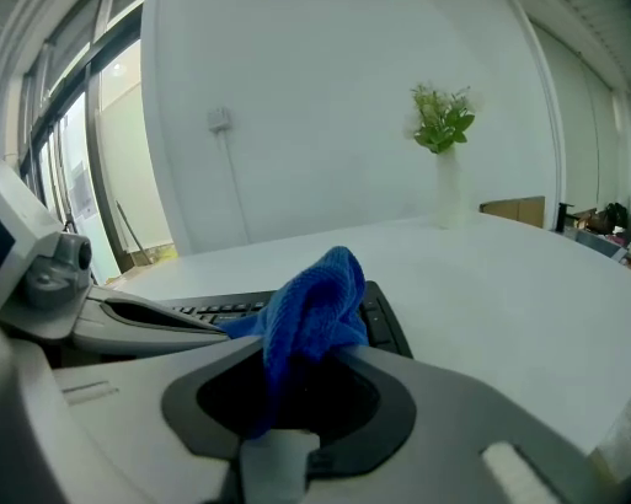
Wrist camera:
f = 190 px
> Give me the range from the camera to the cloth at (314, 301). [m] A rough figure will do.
0.08m
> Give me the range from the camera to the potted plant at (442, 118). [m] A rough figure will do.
0.28m
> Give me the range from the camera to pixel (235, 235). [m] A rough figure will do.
0.74m
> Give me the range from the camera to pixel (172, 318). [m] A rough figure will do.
0.10m
